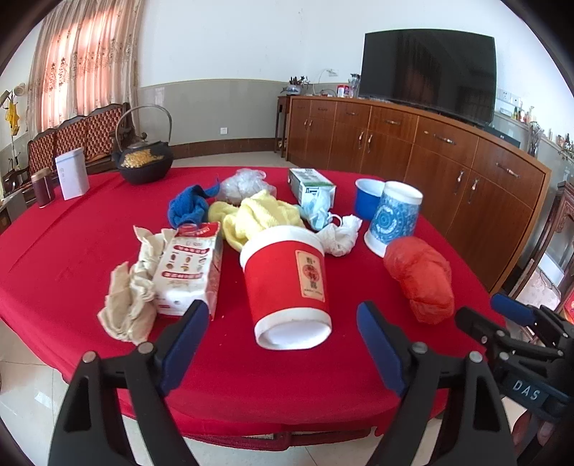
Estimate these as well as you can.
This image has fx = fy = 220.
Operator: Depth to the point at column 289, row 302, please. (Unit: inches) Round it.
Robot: That's 5 in.
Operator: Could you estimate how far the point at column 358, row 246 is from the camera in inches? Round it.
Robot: 11 in, roughly.
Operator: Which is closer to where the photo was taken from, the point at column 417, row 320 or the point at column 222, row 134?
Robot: The nearer one is the point at column 417, row 320.
